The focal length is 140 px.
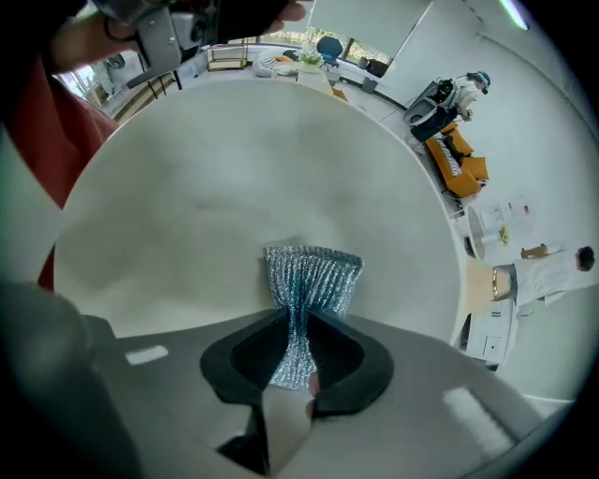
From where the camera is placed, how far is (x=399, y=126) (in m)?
1.69

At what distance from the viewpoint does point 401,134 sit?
163.3cm
